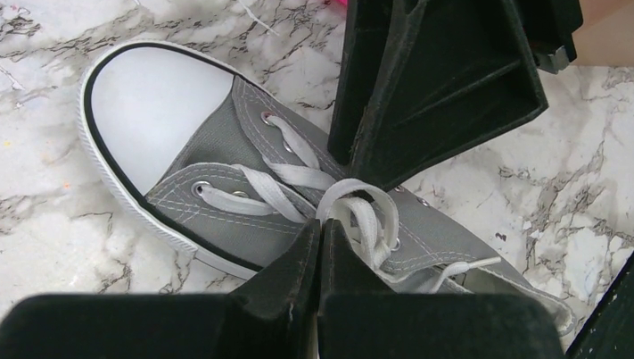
viewer distance to the spot at (x=60, y=106): 201 millimetres
proximity winner the spot at (x=331, y=4) vs the spot at (x=201, y=285): the spot at (x=201, y=285)
the spot at (x=97, y=66) distance from the spot at (x=331, y=4): 152 millimetres
the spot at (x=291, y=198) distance from viewpoint: 170 millimetres
farther from viewpoint the spot at (x=629, y=79) vs the spot at (x=61, y=60): the spot at (x=629, y=79)
the spot at (x=291, y=198) distance from the spot at (x=629, y=79): 358 millimetres
